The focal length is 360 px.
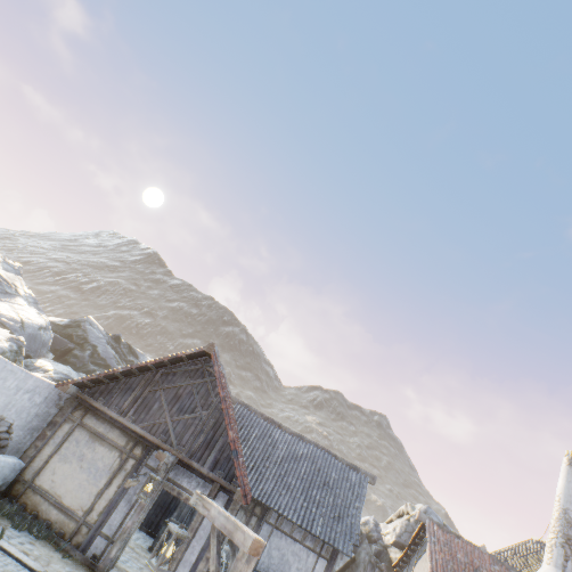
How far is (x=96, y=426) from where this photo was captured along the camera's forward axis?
10.8 metres

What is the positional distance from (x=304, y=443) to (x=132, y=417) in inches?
357

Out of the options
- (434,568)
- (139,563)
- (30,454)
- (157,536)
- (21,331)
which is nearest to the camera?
(30,454)

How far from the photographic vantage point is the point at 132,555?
1160 centimetres

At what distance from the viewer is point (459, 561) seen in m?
15.5

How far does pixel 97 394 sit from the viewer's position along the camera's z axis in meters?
10.9

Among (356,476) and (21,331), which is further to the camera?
(21,331)

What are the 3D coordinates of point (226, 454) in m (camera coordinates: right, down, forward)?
(-1.66, 4.75, 10.42)

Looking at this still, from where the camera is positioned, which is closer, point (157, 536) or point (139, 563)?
point (139, 563)

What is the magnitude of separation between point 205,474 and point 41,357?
17.2 m

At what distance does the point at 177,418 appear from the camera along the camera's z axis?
1075 cm

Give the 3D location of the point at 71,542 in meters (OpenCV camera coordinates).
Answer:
(-5.39, 6.50, 9.54)

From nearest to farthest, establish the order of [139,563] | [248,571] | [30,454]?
[248,571] → [30,454] → [139,563]

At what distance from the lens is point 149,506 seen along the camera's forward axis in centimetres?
1001

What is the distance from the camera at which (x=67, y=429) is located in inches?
423

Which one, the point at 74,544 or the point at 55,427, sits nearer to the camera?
the point at 74,544

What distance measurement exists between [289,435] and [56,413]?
988cm

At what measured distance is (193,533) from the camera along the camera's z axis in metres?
9.70

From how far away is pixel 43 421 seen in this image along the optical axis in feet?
35.7

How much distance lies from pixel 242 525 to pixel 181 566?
6.26m

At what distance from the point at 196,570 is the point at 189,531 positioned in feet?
2.85

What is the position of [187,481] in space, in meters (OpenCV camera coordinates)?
(-2.70, 5.42, 10.29)

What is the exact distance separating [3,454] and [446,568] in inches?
652
